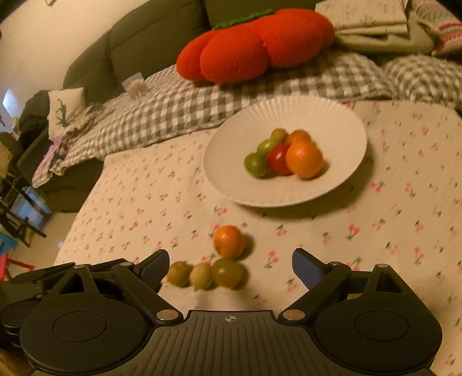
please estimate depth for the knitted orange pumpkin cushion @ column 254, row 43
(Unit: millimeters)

It's roughly 298mm from the lens.

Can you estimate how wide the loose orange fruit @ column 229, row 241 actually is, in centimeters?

I'd put it at 3.5cm.

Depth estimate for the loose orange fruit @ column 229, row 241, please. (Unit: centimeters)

The depth is 21.4cm.

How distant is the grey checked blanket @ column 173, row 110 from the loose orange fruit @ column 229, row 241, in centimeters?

Somewhere around 34.1cm.

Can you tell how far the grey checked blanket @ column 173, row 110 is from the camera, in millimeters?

Roughly 427mm.

